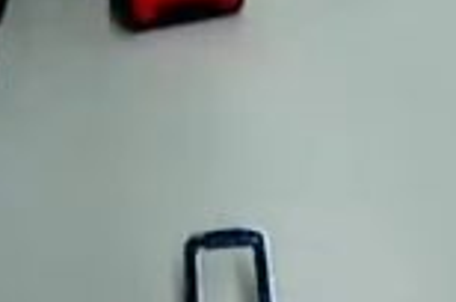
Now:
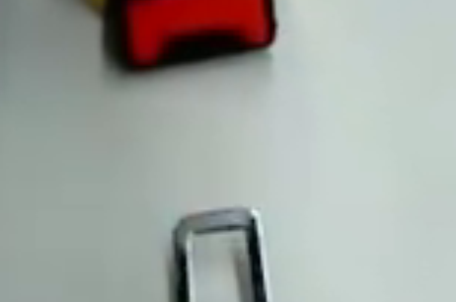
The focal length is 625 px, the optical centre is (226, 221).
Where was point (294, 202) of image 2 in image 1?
[255, 98]
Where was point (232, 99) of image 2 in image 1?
[208, 40]
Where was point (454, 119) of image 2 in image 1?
[384, 44]
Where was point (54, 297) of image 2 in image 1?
[66, 168]
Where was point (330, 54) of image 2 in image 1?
[285, 9]
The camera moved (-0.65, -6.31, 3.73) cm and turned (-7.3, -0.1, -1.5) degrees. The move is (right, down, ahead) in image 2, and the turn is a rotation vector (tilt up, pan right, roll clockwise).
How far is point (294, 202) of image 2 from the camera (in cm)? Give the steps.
In image 1: (255, 98)
Lens distortion: small
Without the rotation = (255, 98) rotated by (7.3, 0.1, 1.5) degrees = (261, 14)
Disparity in y = 14 − 202 = -188 px
Pixels from centre = 14 − 221 = -207 px
Depth = (focal length × move down − pixels from centre × move ahead) ÷ disparity = (625 × (-6.31) − (-207) × 3.73) ÷ (-188) = (-3943.75 − (-772.11)) ÷ (-188) = -3171.64 ÷ (-188) = 16.9 cm
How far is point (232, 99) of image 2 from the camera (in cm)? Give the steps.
In image 1: (208, 40)
Lens distortion: too large to triangulate
Estimated depth ≈ 19.0 cm
